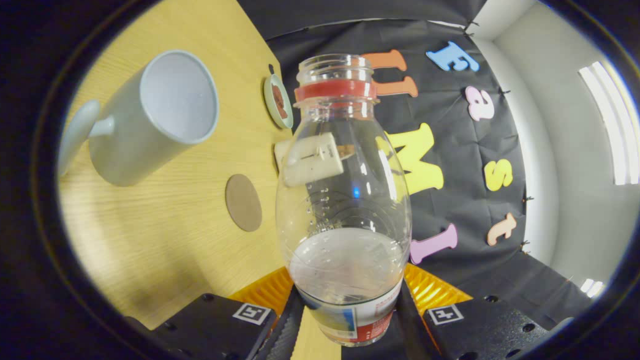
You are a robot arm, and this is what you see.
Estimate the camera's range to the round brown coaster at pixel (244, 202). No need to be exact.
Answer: Approx. 12 in
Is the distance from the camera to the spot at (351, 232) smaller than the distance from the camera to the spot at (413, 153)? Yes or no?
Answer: Yes
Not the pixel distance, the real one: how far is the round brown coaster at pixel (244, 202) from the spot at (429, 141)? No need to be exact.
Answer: Approx. 34 in
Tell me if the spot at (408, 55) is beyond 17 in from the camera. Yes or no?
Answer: Yes
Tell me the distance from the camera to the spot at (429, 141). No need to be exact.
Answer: Approx. 33 in
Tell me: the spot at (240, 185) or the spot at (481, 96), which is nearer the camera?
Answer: The spot at (240, 185)
